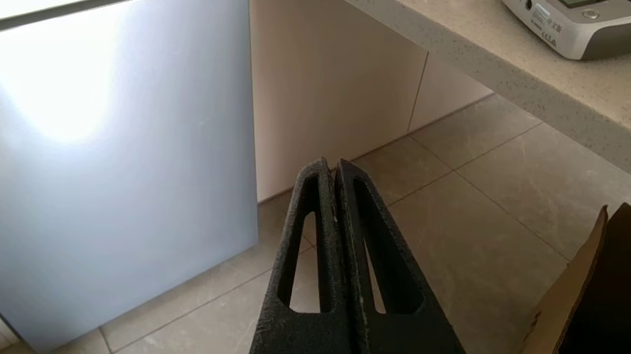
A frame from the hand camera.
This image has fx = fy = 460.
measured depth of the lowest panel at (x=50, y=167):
0.76 meters.
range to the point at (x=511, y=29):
0.55 meters.
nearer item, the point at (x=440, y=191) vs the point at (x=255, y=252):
The point at (x=255, y=252).
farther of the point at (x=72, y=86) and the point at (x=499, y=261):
The point at (x=499, y=261).
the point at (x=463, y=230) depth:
1.38 meters.
